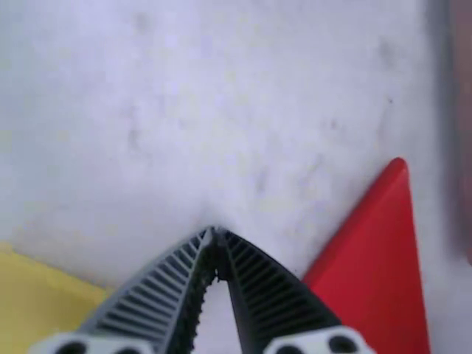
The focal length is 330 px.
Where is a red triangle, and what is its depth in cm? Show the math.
Position in the image: (377, 273)
Endpoints: (311, 268), (417, 255)
Size in pixels = √((417 - 311)² + (268 - 255)²) = 107 px
Physical size ≈ 3.4 cm
Distance from the camera = focal length · physical size / size in pixels = 330 · 3.4 / 107 = 10.5 cm
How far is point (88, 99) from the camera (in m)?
0.105
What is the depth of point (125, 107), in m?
0.106
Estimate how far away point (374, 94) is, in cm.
10.3
